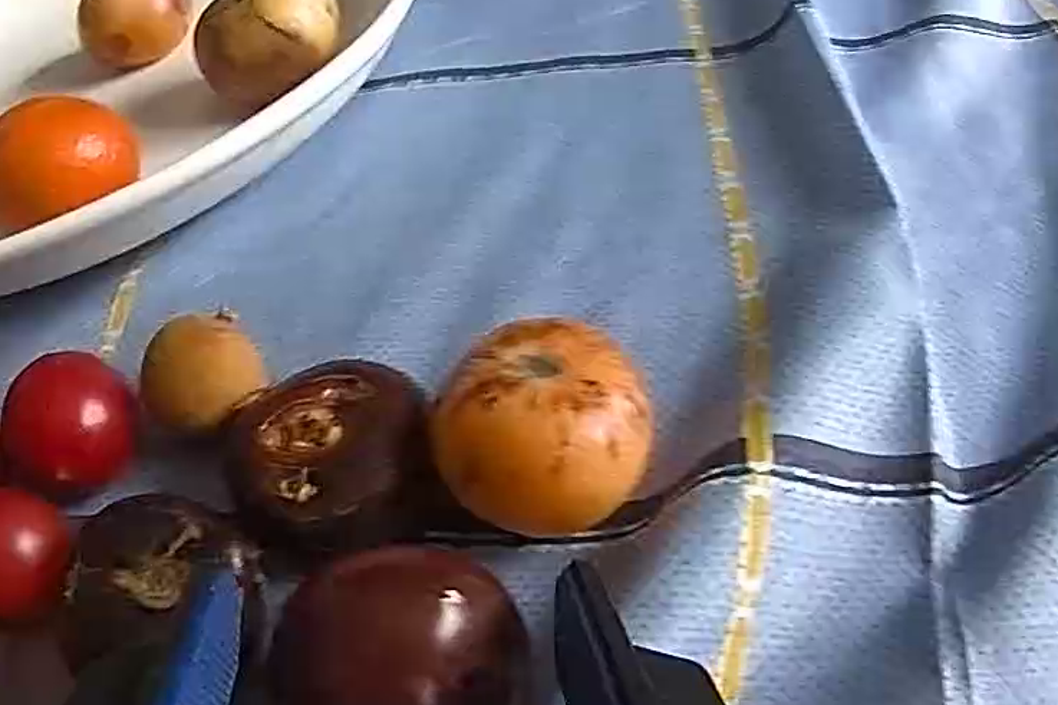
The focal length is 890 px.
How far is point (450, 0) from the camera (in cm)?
31.4
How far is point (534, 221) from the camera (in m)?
0.22
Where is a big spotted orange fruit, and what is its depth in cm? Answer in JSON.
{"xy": [544, 422], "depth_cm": 14.1}
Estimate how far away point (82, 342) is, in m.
0.22
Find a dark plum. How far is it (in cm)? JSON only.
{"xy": [401, 674], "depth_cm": 11.4}
